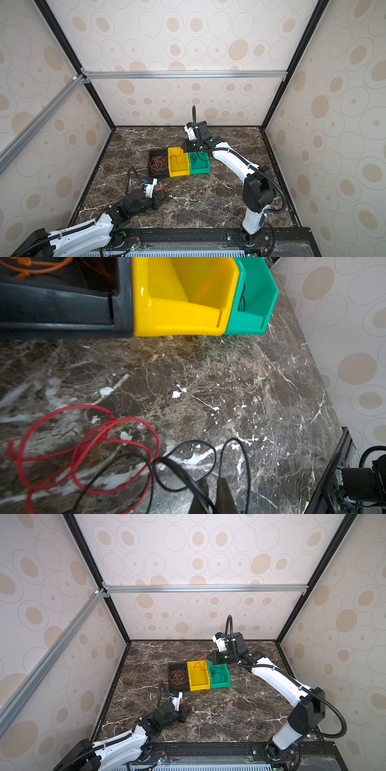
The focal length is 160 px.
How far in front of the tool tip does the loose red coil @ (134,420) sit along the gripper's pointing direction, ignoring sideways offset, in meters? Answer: 0.05
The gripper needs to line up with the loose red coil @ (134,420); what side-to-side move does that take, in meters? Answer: left: 0.07
